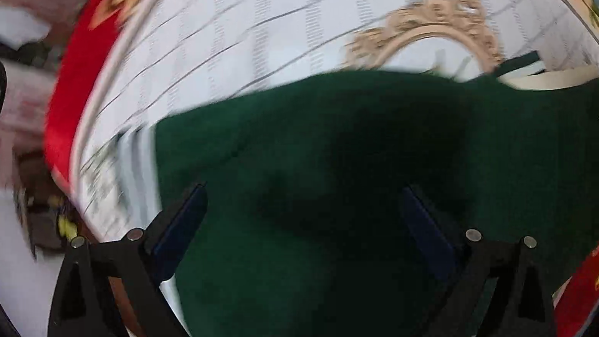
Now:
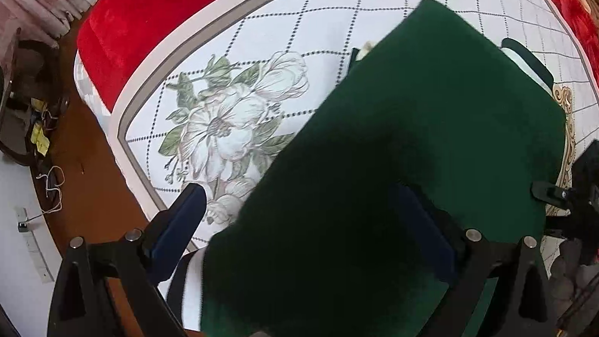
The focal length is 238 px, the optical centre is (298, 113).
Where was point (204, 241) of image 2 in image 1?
hidden
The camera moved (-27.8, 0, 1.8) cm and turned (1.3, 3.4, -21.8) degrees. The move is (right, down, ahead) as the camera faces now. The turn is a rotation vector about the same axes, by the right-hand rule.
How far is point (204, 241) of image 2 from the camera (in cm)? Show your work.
In image 1: hidden, so can't triangulate
Depth by eye ≈ 21.2 cm
